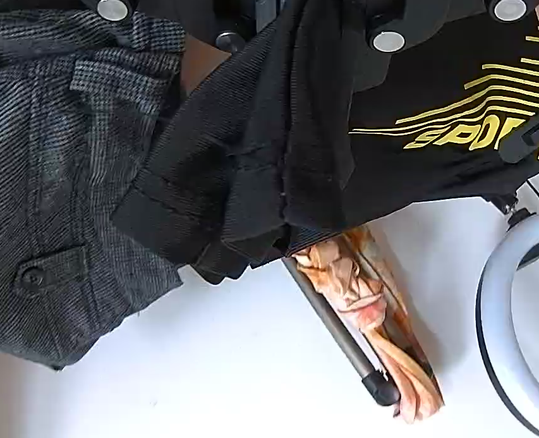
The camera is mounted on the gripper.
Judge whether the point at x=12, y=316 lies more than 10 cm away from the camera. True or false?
true
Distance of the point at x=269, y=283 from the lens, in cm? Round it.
45 cm
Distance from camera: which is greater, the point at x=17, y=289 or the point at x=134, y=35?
the point at x=17, y=289
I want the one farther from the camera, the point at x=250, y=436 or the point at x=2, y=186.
the point at x=250, y=436
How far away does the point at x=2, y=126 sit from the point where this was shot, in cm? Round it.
16 cm
